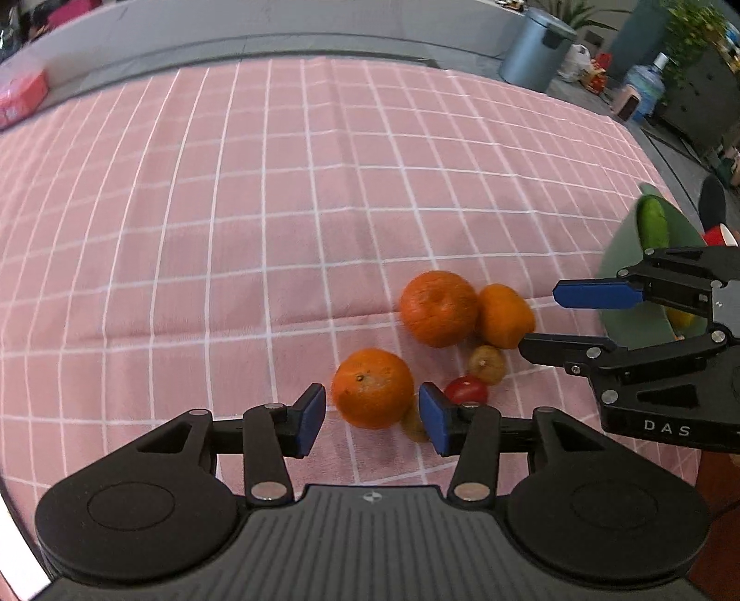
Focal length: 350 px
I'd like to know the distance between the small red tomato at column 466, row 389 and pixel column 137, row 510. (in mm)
~176mm
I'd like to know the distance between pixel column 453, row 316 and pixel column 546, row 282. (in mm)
~124mm
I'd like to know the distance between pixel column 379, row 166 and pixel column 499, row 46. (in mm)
~1667mm
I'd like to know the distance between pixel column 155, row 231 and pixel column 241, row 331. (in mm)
~109mm
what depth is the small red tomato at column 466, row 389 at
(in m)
Its depth is about 0.190m.
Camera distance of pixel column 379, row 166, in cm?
The depth is 27.9cm.
